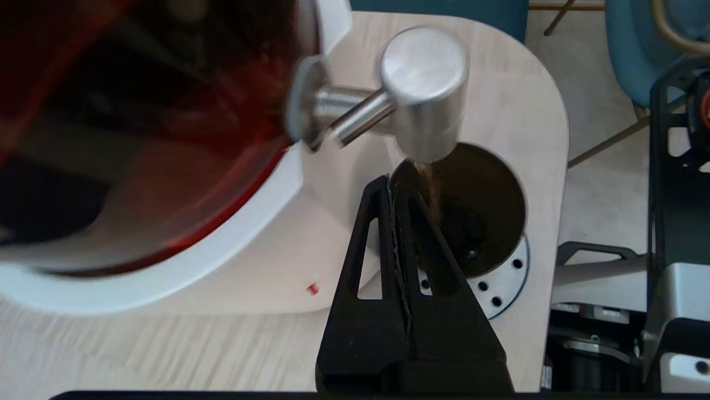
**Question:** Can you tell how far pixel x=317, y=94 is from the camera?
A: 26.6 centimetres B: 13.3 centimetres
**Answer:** B

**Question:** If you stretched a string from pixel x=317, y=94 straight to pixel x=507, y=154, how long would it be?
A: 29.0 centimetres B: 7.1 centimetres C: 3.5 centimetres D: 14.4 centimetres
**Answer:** A

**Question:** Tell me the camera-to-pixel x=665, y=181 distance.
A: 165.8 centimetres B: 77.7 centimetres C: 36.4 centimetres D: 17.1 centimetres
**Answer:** C

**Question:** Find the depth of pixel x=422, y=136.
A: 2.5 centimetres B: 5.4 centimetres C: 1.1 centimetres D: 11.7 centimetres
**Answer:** D

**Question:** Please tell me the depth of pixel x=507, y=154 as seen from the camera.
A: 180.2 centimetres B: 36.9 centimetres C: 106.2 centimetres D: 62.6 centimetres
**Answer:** B

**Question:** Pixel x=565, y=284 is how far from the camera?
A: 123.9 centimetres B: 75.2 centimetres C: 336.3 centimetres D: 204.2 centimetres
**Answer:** B

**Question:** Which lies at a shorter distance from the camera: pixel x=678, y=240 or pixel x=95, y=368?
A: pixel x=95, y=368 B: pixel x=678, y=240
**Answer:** B

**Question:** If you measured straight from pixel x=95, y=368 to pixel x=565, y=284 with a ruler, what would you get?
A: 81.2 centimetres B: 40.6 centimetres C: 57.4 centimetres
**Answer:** A

